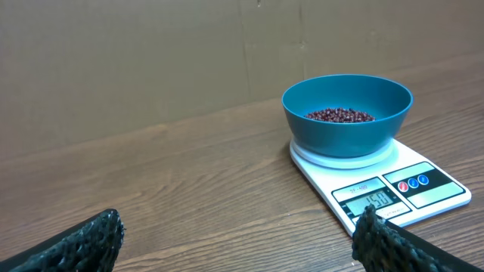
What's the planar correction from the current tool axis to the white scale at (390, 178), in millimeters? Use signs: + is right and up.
(183, -108)
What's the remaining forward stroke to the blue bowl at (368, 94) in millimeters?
308
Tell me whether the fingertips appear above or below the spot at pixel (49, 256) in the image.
above
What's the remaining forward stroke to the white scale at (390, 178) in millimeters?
178
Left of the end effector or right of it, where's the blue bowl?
right
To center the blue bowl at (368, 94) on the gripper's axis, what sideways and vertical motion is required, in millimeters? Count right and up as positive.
(199, -38)
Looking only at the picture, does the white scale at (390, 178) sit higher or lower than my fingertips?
higher
